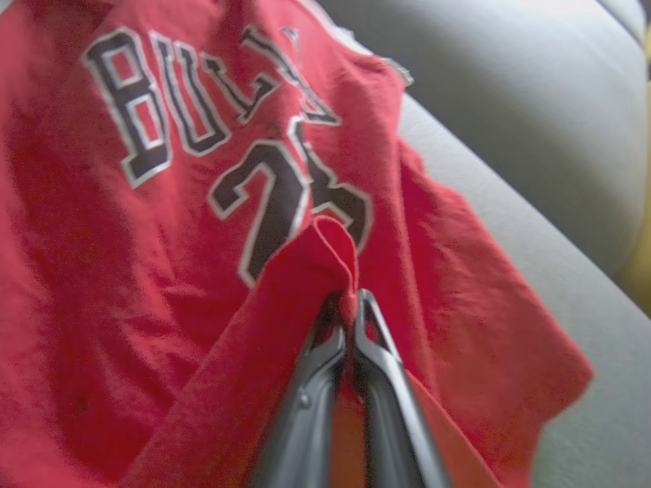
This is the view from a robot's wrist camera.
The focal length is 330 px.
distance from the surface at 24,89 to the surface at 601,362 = 347 mm
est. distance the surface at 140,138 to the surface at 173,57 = 55 mm
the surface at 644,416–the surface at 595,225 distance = 293 mm
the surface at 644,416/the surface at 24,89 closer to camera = the surface at 24,89
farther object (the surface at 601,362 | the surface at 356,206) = the surface at 601,362
